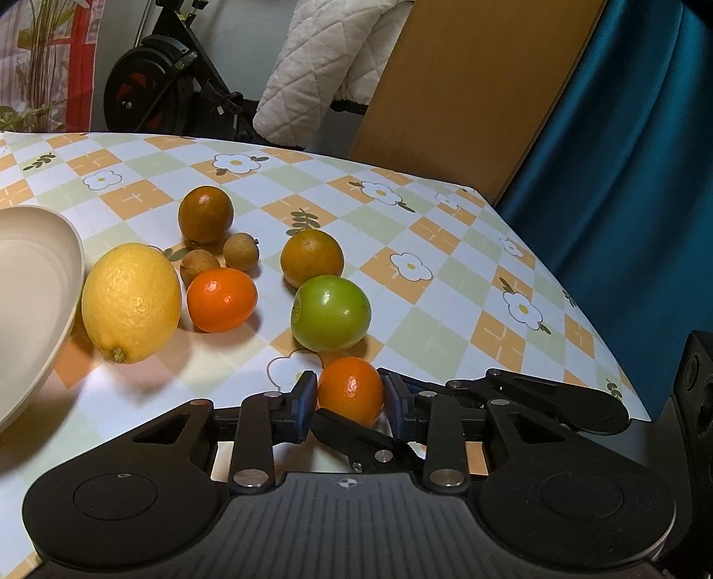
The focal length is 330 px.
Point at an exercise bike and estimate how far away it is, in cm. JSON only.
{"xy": [149, 91], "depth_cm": 82.8}
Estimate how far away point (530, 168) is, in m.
0.530
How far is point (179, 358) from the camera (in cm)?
16.8
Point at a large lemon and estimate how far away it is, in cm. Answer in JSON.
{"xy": [132, 290], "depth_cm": 13.2}
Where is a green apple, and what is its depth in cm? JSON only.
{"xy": [330, 308], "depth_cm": 18.3}
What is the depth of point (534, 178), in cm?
52.8
